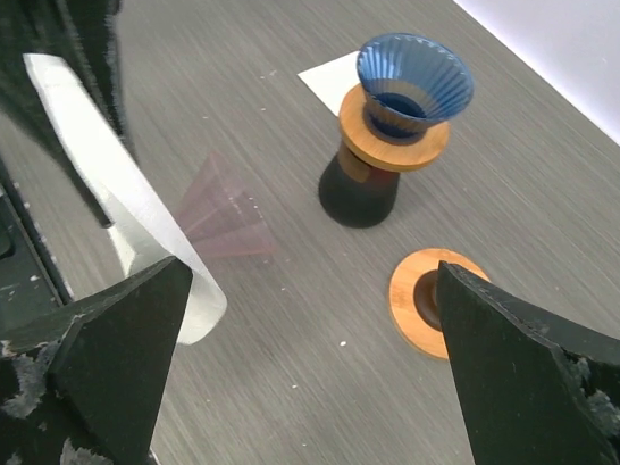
* **the surface at 508,384 observed depth:** 3.7 inches
* **the surface at 140,309 observed depth:** 4.4 inches
* **the surface at 99,193 observed depth:** 5.6 inches
* **the surface at 602,449 observed depth:** 2.6 inches
* **the surface at 49,362 observed depth:** 3.0 inches
